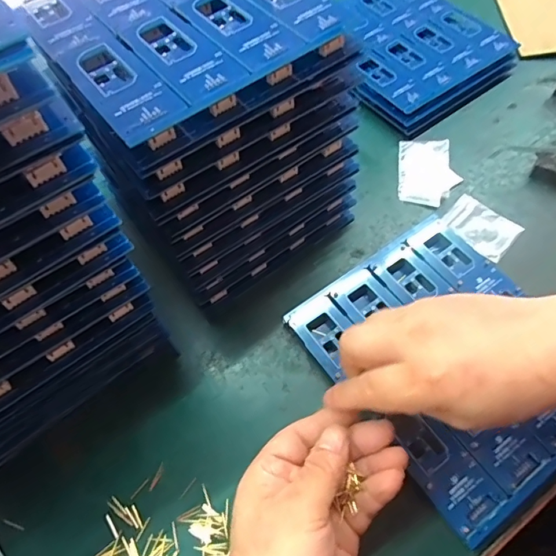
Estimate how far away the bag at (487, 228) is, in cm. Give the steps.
Endpoints: (454, 203), (509, 247)
True size ≈ 6.3 cm
Size in pixels = √((509 - 454)² + (247 - 203)²) = 70 px
Focal length ≈ 460 px
Depth = focal length · true size / size in pixels = 460 · 6.3 / 70 = 41.4 cm
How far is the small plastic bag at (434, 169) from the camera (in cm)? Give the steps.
Endpoints: (434, 140), (434, 208)
True size ≈ 6.3 cm
Size in pixels = 208 - 140 = 68 px
Depth = focal length · true size / size in pixels = 460 · 6.3 / 68 = 42.6 cm
